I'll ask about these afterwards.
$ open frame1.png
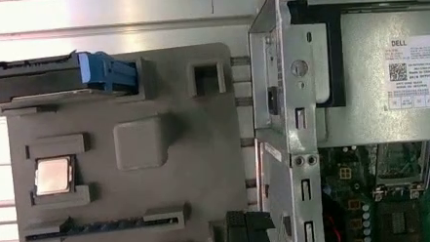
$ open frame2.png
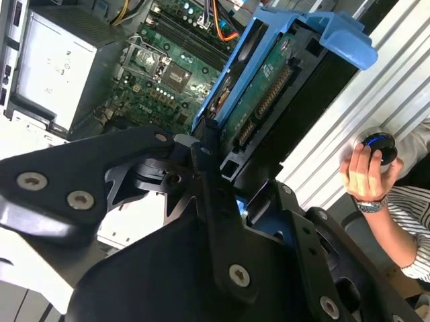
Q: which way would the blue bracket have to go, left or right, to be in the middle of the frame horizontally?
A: Left.
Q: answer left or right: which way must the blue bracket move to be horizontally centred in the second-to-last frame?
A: Right.
